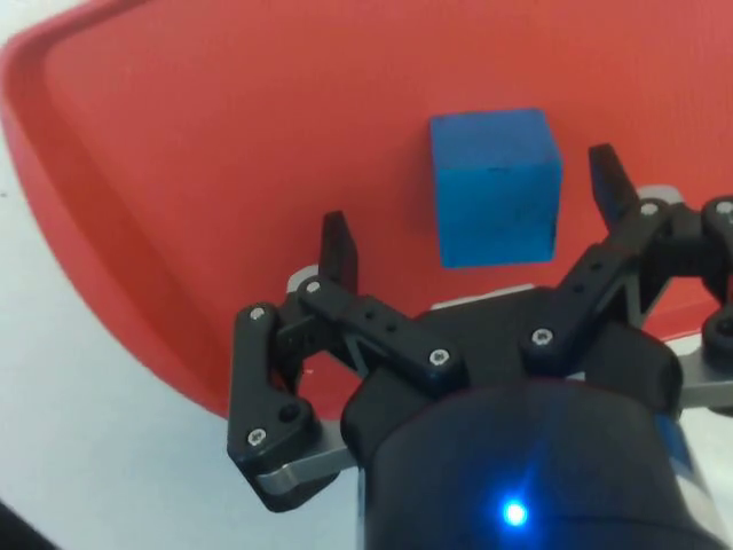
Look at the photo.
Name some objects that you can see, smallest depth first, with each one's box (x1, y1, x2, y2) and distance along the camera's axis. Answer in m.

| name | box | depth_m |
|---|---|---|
| blue cube | [431, 109, 562, 267] | 0.253 |
| red tray | [2, 0, 733, 415] | 0.325 |

